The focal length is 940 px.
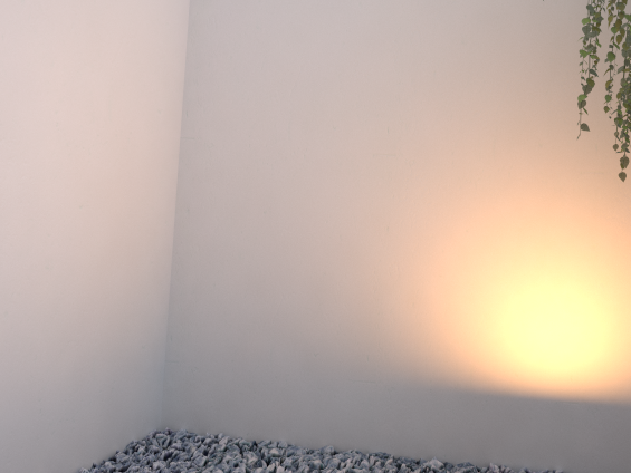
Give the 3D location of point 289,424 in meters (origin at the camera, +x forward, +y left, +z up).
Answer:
(3.76, 0.08, -0.74)

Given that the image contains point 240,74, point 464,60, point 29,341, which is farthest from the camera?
point 240,74

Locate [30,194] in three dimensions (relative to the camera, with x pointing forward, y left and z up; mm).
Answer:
(2969, 803, 117)

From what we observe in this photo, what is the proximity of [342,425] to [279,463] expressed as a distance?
1.06 ft

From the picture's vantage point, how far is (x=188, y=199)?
3843 millimetres

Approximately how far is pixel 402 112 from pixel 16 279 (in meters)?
1.45

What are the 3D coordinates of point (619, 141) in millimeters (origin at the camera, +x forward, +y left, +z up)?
(3137, -1035, 336)

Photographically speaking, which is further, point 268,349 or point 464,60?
point 268,349

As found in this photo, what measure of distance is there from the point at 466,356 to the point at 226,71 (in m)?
1.44

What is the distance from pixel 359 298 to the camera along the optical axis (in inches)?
144

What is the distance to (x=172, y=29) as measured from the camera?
370 centimetres

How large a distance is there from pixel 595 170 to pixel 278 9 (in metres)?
1.35

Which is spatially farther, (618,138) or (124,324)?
(124,324)

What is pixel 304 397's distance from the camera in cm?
374

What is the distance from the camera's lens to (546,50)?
3403 millimetres

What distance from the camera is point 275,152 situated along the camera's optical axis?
12.2ft

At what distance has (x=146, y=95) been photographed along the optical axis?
3.56 m

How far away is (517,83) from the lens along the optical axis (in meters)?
3.44

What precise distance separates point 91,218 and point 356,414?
4.01 feet

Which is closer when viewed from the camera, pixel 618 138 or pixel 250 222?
pixel 618 138

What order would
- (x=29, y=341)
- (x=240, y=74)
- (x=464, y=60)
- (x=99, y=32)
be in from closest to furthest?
(x=29, y=341), (x=99, y=32), (x=464, y=60), (x=240, y=74)

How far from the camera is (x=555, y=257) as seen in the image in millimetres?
3422

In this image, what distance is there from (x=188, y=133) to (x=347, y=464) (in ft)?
4.67
